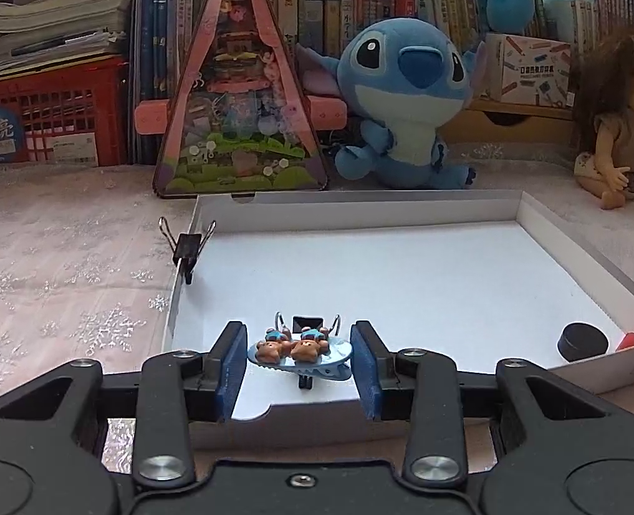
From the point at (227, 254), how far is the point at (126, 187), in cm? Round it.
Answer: 19 centimeters
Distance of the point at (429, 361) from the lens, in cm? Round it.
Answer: 10 centimeters
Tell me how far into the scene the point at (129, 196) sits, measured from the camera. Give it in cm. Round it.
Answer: 45 centimeters
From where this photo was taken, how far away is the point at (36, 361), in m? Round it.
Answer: 0.23 meters
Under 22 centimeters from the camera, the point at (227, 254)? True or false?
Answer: False
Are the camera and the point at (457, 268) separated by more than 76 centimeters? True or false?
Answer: False
